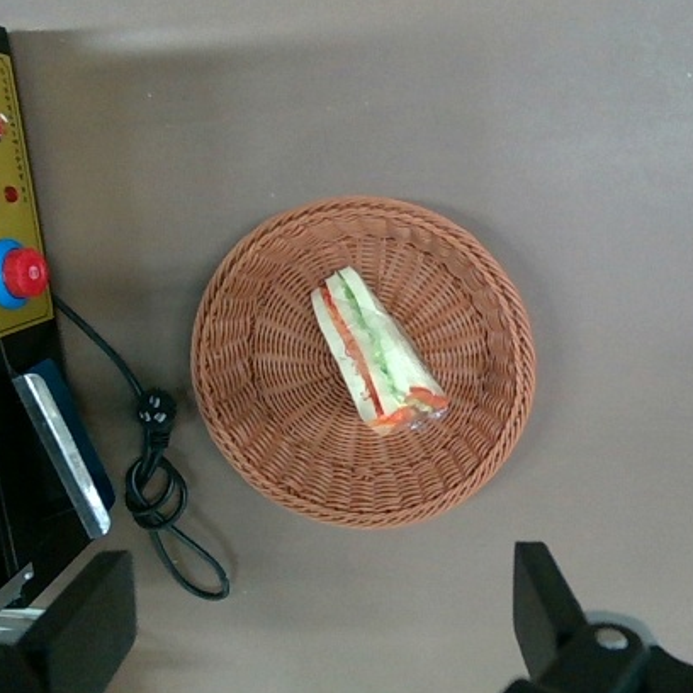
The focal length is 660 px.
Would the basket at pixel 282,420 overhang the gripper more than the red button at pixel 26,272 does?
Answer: Yes.
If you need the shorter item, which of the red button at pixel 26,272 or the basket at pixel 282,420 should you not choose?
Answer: The basket.
